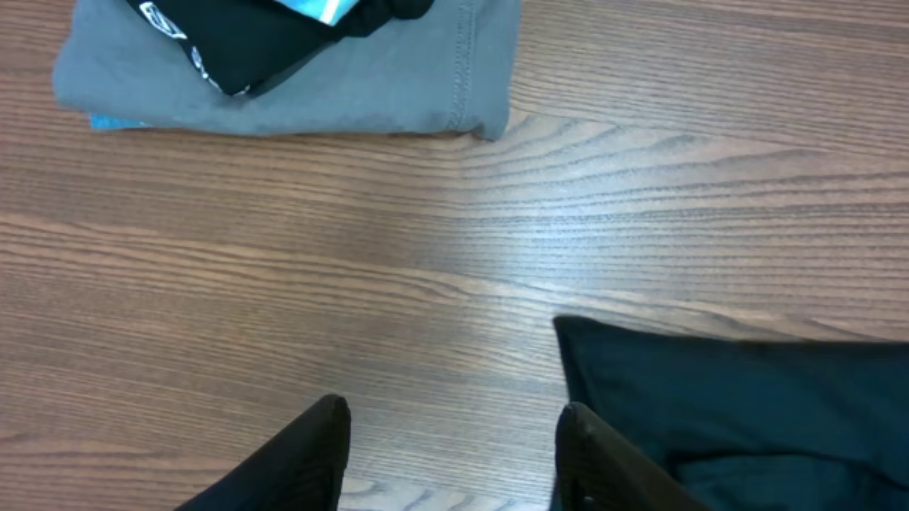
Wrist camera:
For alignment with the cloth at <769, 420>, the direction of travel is right.
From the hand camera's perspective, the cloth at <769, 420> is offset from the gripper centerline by 17.4 centimeters down.
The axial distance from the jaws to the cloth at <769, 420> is 16.9 centimeters.
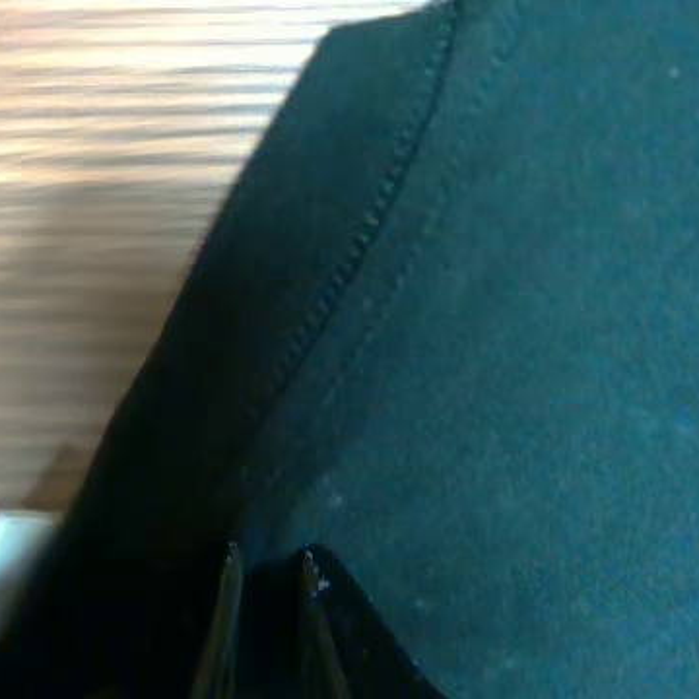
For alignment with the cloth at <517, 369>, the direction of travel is right.
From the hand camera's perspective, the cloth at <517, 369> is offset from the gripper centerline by 2.7 centimeters up.
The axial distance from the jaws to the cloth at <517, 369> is 1.5 centimeters.
